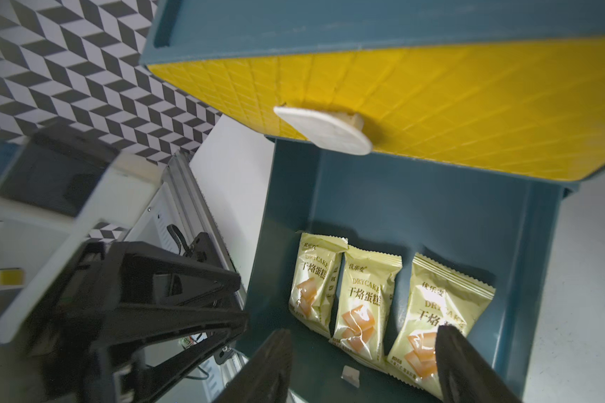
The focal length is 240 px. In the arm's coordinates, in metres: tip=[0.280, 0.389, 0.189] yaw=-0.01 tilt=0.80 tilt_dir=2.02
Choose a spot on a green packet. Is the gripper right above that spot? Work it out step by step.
Green packet: at (320, 249)
Going straight down, the gripper lands at: (401, 294)
Error right in the image ≈ -0.069 m
Error up in the image ≈ 0.033 m
Image right, in the arm's axes = (cos(yaw), sin(yaw)) = (cos(-0.01), sin(-0.01)) = (1.000, -0.010)
Image up, in the arm's axes = (-sin(yaw), cos(yaw)) = (0.010, 1.000)
Move = error right × image right + error up × image up = -0.069 × (1.000, -0.010) + 0.033 × (0.010, 1.000) = (-0.069, 0.034) m
Goal = tip + move = (0.280, 0.389) + (-0.069, 0.034) = (0.211, 0.423) m
Length of the move = √((-0.069)² + 0.034²) = 0.077 m
Lined up (within 0.02 m)? 0.077 ≥ 0.02, so no
